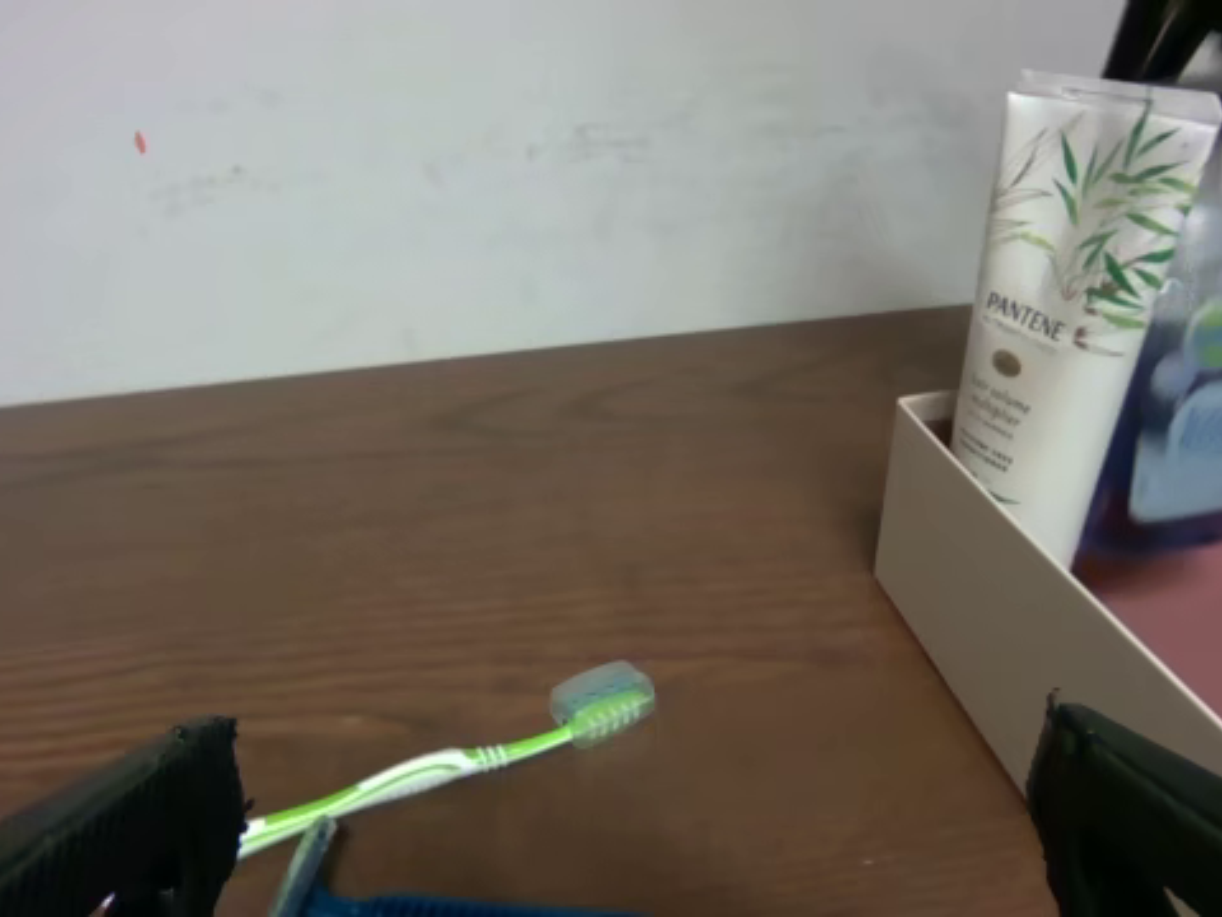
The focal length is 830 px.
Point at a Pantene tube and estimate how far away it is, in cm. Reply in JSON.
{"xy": [1108, 141], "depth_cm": 23.1}
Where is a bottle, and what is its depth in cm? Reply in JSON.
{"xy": [1192, 457], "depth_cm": 29.1}
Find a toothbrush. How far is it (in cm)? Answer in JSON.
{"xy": [604, 699], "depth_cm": 31.7}
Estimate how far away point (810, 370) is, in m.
0.574
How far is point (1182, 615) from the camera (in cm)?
35.1
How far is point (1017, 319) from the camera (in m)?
0.270
